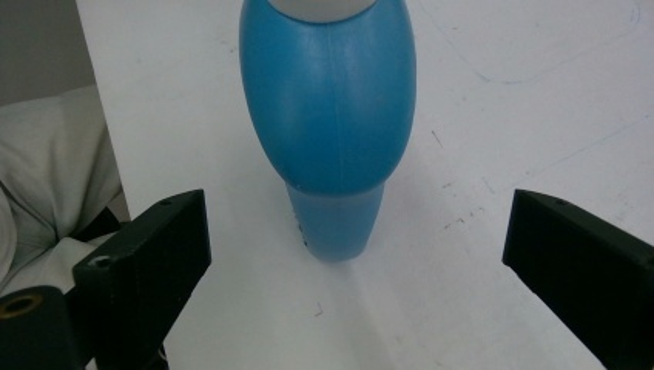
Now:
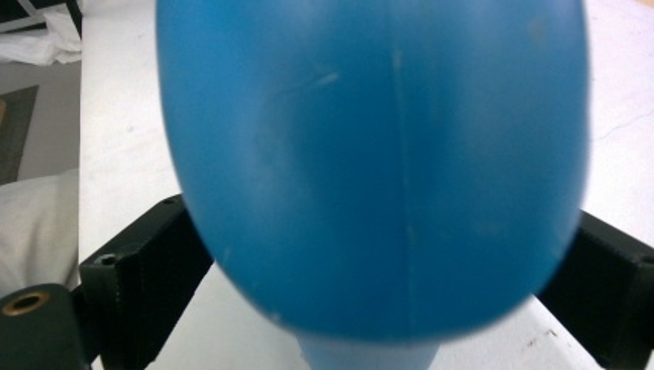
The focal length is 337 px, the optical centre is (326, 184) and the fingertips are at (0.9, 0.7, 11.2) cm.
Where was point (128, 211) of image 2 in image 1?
[151, 134]
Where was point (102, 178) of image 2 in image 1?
[123, 105]
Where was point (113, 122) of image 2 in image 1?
[120, 53]
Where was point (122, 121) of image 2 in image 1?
[129, 52]
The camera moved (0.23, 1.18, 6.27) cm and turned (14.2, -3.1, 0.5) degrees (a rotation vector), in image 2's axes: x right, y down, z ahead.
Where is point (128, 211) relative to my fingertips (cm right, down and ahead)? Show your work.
In image 1: (151, 134)
Lens distortion: small
Corrected for the turn = (151, 134) rotated by (-14.2, 3.1, -0.5) degrees = (174, 220)
Shift in x = 174 − 128 = 46 px
Pixels from centre = 174 − 326 = -152 px
Depth = (focal length × move right − pixels from centre × move ahead) ÷ shift = (337 × 0.23 − (-152) × 6.27) ÷ 46 = (77.51 − (-953.04)) ÷ 46 = 1030.55 ÷ 46 = 22.4 cm
Right of the camera = (x − centre x) × depth ÷ focal length = (128 − 326) × 22.4 ÷ 337 = -13.2 cm
Down from the camera = (y − centre y) × depth ÷ focal length = (211 − 184) × 22.4 ÷ 337 = 1.8 cm
From the fingertips = (right, down, depth) − fingertips = (-13.2, 1.8, 22.4) − (0.9, 0.7, 11.2) = (-14.1, 1.1, 11.2) cm
Is that point where the fingertips would close? no
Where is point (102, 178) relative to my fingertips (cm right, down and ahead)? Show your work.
In image 1: (123, 105)
Lens distortion: small
Corrected for the turn = (123, 105) rotated by (-14.2, 3.1, -0.5) degrees = (152, 193)
Shift in x = 152 − 102 = 50 px
Pixels from centre = 152 − 326 = -174 px
Depth = (focal length × move right − pixels from centre × move ahead) ÷ shift = (337 × 0.23 − (-174) × 6.27) ÷ 50 = (77.51 − (-1090.98)) ÷ 50 = 1168.49 ÷ 50 = 23.4 cm
Right of the camera ≈ -15.7 cm
Down from the camera ≈ -0.5 cm
From the fingertips = (right, down, depth) − fingertips = (-15.7, -0.5, 23.4) − (0.9, 0.7, 11.2) = (-16.6, -1.2, 12.2) cm
Is that point where the fingertips would close? no
